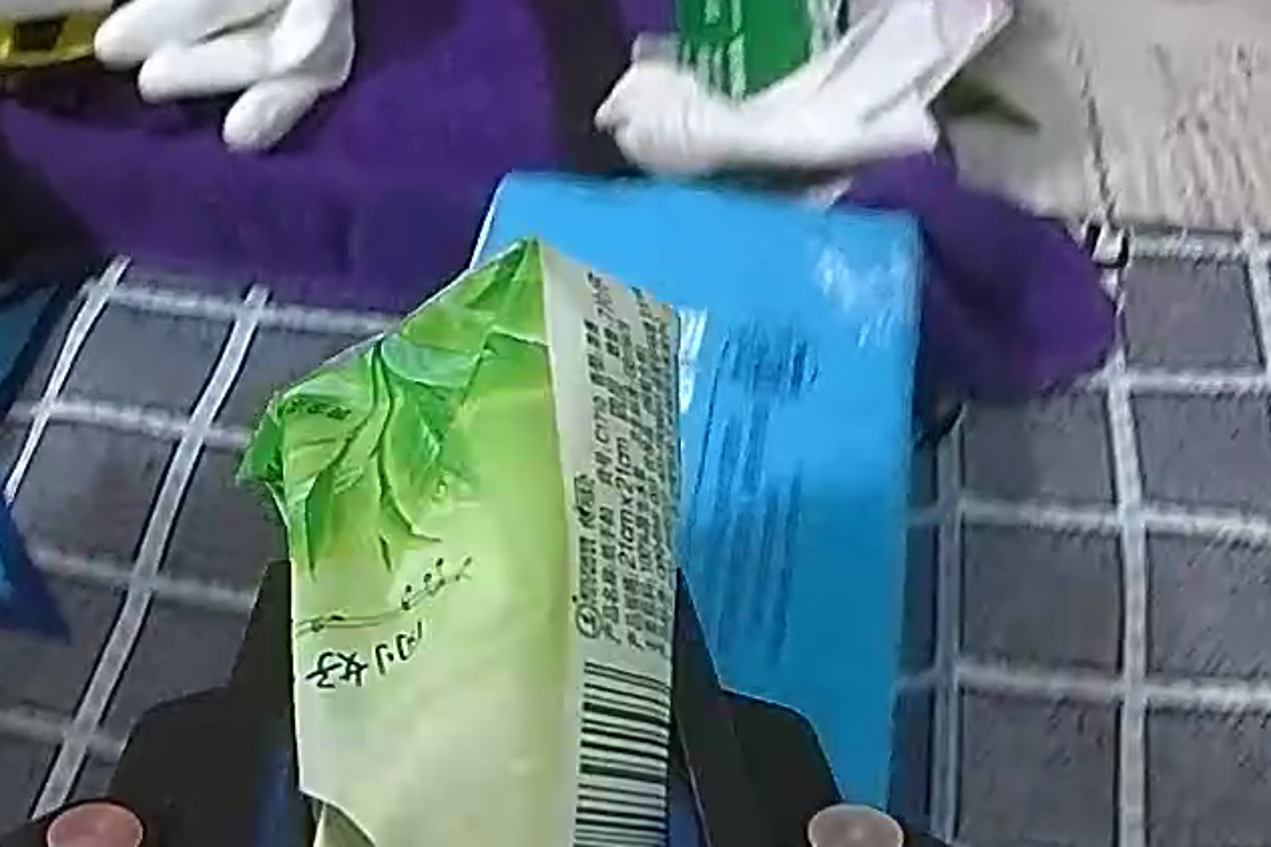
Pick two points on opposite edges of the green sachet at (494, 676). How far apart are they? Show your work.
Actual span ≈ 3.0 cm
Endpoints: (294, 676), (669, 676)
Apparent span = 669 − 294 = 375 px
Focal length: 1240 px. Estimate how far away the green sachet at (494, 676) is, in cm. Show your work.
Distance from the camera = focal length × actual span / apparent span = 1240 × 3.0 / 375 = 9.9 cm
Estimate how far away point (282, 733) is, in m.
0.090
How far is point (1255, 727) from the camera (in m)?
0.203
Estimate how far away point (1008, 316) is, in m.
0.266
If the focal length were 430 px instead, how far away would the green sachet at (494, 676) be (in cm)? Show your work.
Distance from the camera = focal length × actual span / apparent span = 430 × 3.0 / 375 = 3.4 cm
